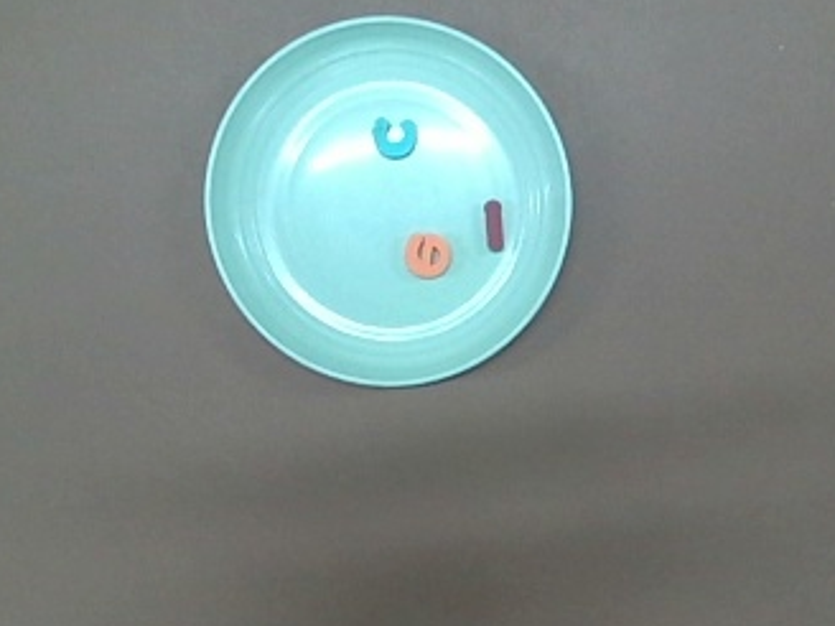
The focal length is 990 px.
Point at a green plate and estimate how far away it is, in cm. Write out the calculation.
Pixel: (390, 192)
Endpoints: (204, 202), (571, 202)
Size in the image = 571 - 204 = 367 px
Physical size: about 19.9 cm
Distance from the camera = focal length * physical size / size in the image = 990 * 19.9 / 367 = 53.7 cm
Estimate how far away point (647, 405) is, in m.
0.573
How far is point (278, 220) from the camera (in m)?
0.549
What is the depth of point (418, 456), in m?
0.575
